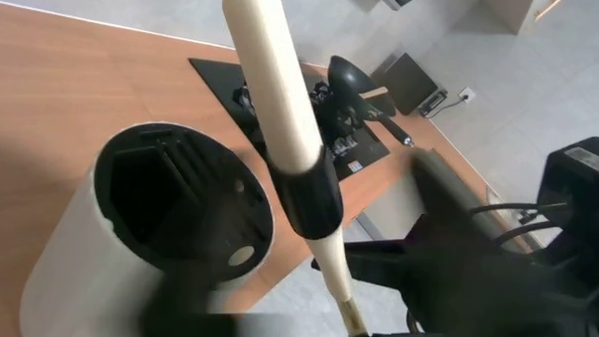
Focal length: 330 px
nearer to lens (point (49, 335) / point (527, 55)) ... point (49, 335)
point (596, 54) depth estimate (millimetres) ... 1498
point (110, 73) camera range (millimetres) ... 543
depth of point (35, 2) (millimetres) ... 524
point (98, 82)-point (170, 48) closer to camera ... point (98, 82)
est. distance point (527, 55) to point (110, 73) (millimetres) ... 1878
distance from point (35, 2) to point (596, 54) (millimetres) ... 2078
